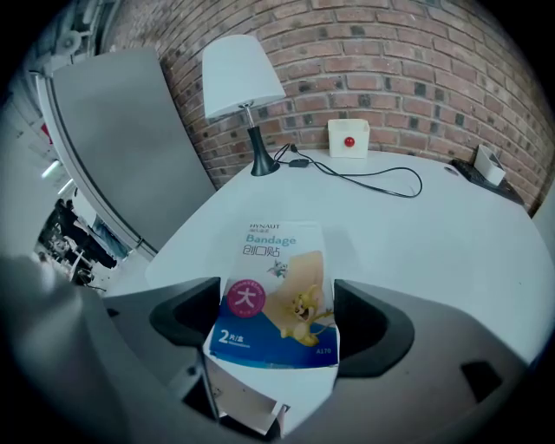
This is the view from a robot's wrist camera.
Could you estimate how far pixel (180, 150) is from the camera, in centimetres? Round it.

54 cm

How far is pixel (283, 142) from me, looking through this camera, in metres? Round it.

0.50 m

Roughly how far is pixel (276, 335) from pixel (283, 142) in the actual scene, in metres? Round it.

0.59 m

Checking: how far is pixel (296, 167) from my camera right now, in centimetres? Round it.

38 cm

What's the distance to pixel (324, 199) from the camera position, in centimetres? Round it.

25 cm

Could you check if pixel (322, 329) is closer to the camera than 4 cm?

no

